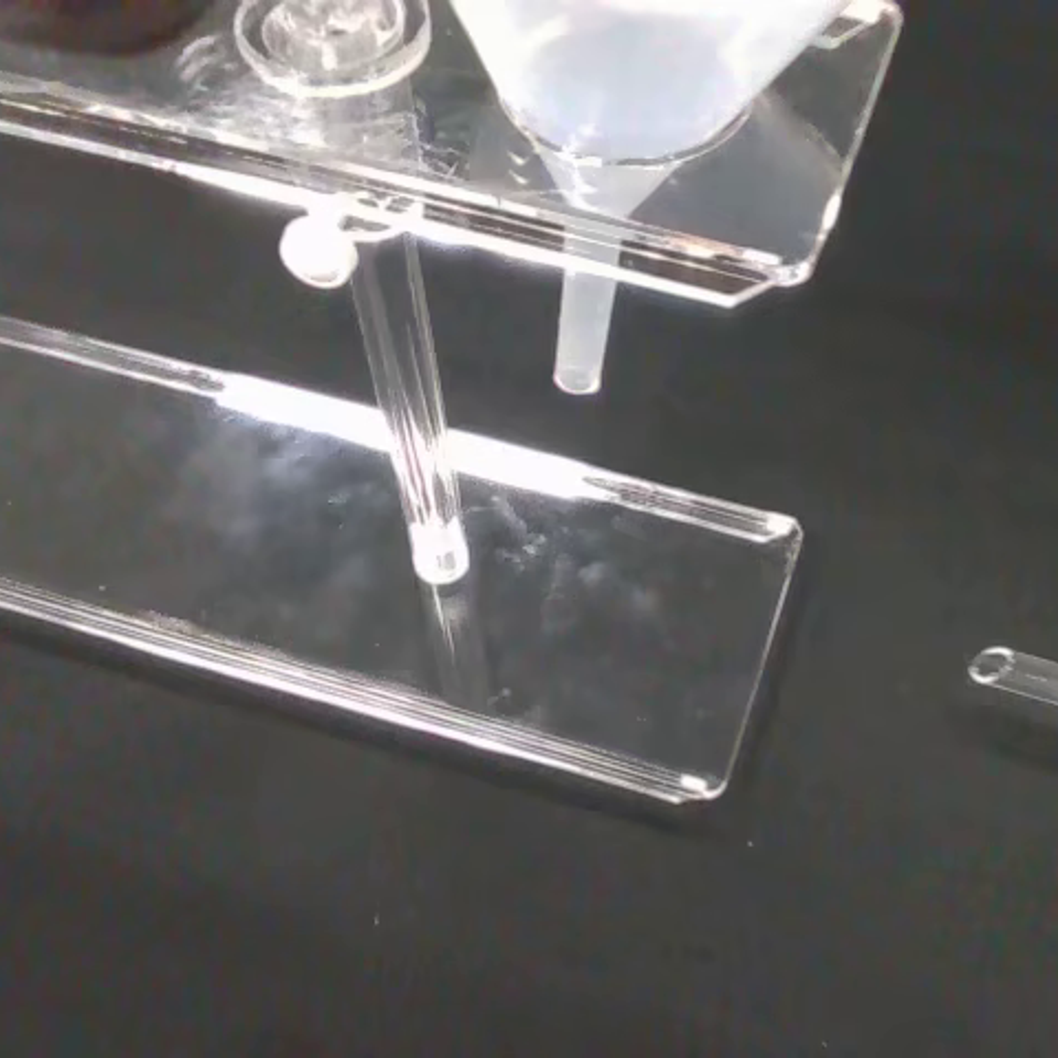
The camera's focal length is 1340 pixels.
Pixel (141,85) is 188 millimeters above the table.
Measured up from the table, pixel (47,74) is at 189 millimeters.
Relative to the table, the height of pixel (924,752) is 0 millimeters.
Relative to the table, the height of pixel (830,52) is 186 millimeters.
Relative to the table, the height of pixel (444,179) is 186 millimeters.
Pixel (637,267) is 182 millimeters above the table.
